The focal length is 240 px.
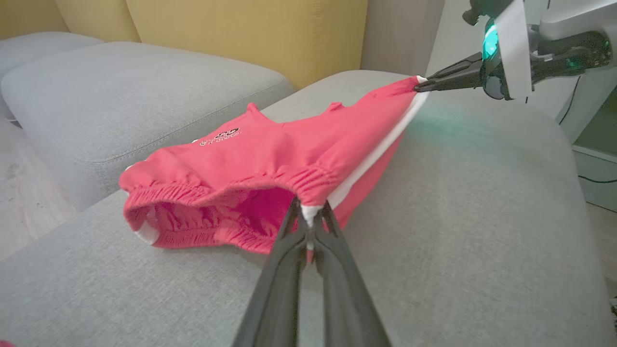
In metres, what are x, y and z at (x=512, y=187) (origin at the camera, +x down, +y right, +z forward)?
(0.004, 0.232, 0.261)

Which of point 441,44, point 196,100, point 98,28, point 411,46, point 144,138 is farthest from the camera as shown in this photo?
point 98,28

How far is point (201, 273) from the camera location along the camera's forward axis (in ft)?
0.588

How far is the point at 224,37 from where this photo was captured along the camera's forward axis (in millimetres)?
805

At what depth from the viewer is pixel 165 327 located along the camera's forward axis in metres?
0.151

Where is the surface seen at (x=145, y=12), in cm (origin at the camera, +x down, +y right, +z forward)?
(-77.3, -73.4, 101.5)

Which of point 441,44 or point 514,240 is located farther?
point 441,44

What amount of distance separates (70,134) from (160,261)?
44.1 centimetres

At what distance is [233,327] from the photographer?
0.478 ft

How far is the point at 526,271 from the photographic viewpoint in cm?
18.9

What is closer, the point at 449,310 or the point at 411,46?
the point at 449,310

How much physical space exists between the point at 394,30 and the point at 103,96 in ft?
2.801

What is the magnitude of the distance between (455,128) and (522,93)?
0.398ft

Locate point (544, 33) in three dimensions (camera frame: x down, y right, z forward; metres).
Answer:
(-0.141, 0.221, 0.206)

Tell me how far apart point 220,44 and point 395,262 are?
3.100 feet

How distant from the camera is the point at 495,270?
186 millimetres

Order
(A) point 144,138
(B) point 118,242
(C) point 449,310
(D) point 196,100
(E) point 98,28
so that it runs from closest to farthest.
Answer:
(C) point 449,310, (B) point 118,242, (A) point 144,138, (D) point 196,100, (E) point 98,28

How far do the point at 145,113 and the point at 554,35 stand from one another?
60.5 cm

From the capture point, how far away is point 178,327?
0.151 metres

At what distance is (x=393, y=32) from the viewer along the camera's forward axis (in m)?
0.780

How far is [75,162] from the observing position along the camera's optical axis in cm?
39.4

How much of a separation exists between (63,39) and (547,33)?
6.574 feet

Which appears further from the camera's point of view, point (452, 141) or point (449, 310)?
point (452, 141)
